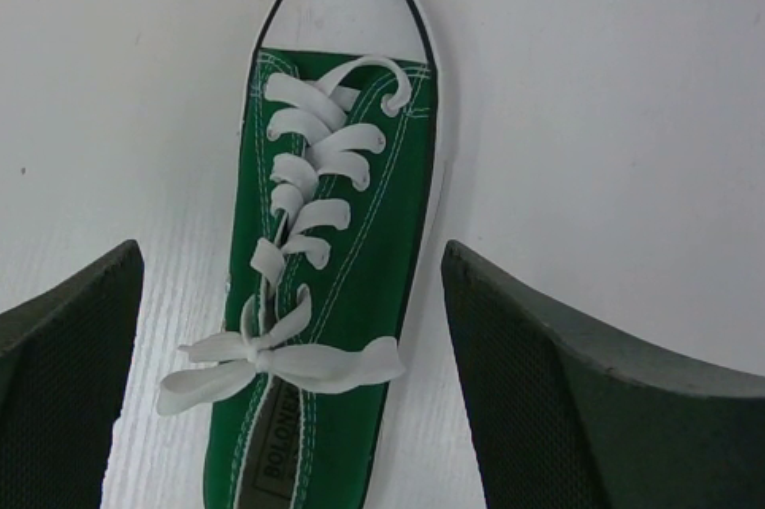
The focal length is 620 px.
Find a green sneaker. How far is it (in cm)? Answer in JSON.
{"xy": [337, 179], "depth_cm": 23.1}
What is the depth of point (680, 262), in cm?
26.4
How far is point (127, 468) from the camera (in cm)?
27.1
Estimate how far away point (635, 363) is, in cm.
7.6
